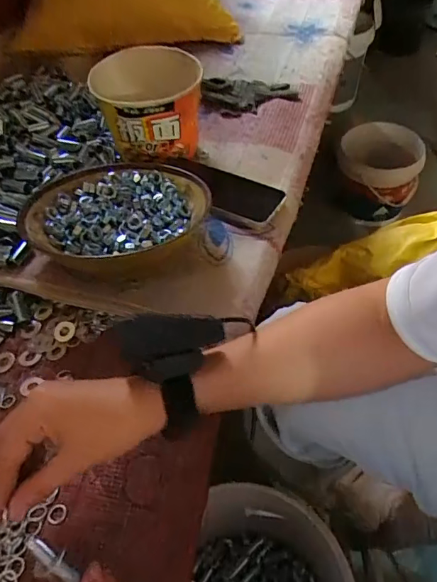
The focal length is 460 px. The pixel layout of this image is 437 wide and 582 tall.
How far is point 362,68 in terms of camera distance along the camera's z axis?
1.553 m

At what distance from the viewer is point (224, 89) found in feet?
2.425

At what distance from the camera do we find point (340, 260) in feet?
2.688

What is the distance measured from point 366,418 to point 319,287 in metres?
0.472

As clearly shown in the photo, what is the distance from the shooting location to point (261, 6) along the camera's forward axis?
3.279 ft

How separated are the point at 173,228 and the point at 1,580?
0.328 m

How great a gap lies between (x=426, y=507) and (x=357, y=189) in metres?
0.849

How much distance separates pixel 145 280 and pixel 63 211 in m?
0.128

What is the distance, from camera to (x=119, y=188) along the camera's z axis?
1.704 ft

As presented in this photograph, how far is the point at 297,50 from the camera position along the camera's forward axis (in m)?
0.844

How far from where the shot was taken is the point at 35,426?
281 mm

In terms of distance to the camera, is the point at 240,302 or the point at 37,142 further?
the point at 37,142

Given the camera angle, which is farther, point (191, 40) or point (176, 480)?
point (191, 40)

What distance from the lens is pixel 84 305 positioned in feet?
1.540

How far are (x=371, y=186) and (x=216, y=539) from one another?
2.789 ft

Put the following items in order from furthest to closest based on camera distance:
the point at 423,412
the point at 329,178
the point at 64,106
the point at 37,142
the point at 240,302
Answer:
1. the point at 329,178
2. the point at 64,106
3. the point at 37,142
4. the point at 240,302
5. the point at 423,412

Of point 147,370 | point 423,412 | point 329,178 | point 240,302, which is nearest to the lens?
point 147,370

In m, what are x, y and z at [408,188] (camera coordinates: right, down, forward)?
(0.466, -0.252, 1.120)

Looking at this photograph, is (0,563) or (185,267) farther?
(185,267)

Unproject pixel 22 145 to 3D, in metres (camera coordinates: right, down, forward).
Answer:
(-0.264, -0.195, 0.618)

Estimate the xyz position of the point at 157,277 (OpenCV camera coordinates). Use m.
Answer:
(-0.063, -0.014, 0.475)

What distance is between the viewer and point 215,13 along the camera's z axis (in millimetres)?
852

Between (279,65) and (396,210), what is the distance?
1.819ft
